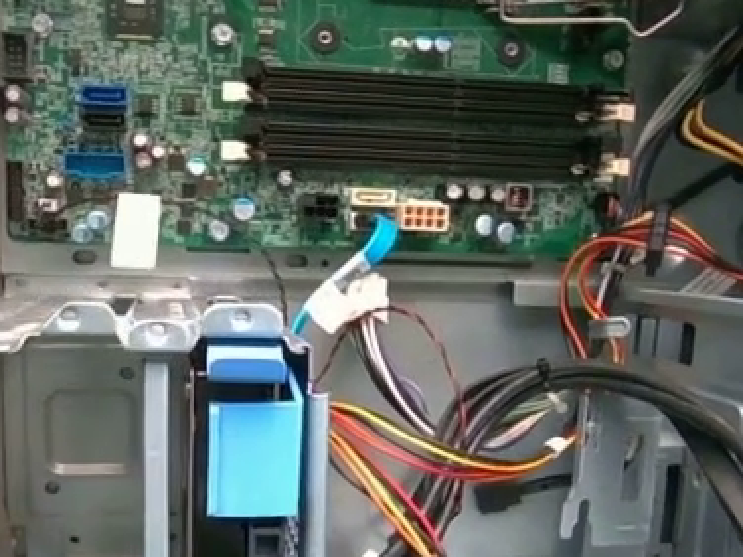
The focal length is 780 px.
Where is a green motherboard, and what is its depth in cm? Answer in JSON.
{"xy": [279, 56], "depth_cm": 29.5}
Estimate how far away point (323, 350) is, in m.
0.322
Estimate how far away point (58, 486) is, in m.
0.325
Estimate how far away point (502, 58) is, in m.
0.306
